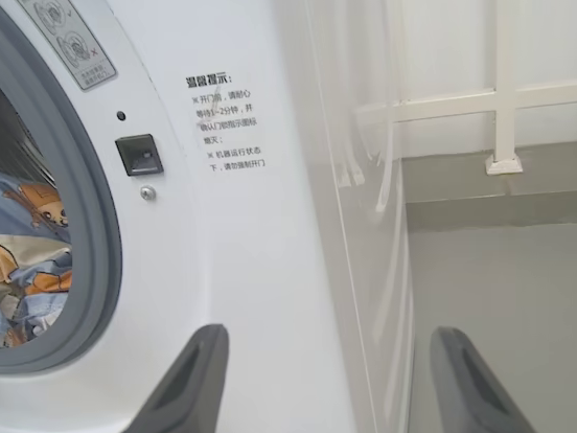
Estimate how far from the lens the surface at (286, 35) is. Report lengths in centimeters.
24.5 cm.
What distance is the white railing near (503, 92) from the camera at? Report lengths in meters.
1.103 m.
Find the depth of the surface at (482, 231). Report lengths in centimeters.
103.6 cm.
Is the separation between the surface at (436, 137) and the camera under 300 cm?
Yes.
